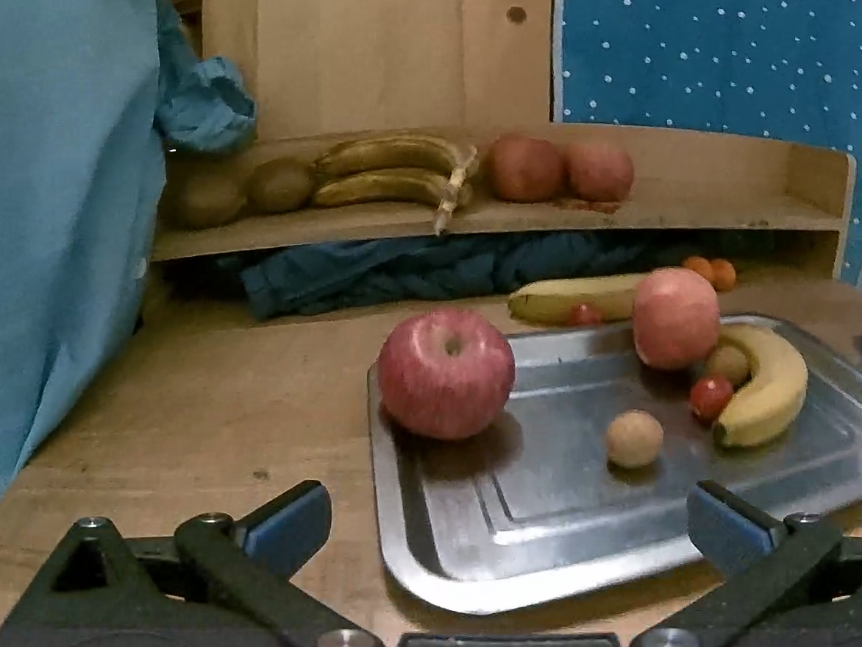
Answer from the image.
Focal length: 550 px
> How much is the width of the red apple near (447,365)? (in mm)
64 mm
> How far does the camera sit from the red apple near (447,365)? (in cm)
25 cm
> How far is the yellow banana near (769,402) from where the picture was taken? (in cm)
26 cm
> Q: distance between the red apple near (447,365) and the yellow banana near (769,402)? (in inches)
6 in
